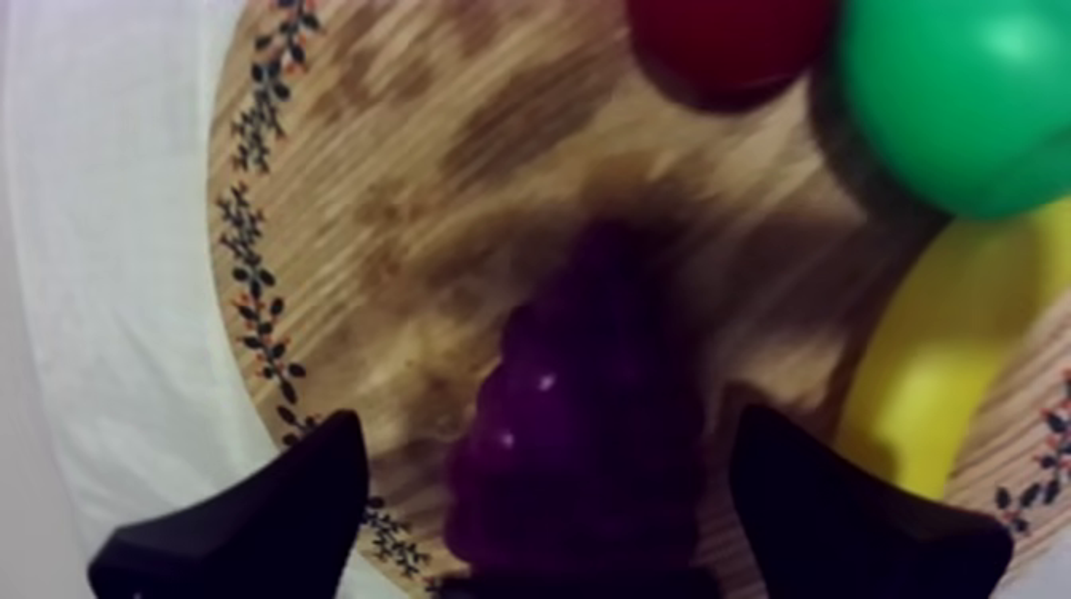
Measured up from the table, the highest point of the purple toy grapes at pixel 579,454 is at 2.2 inches.
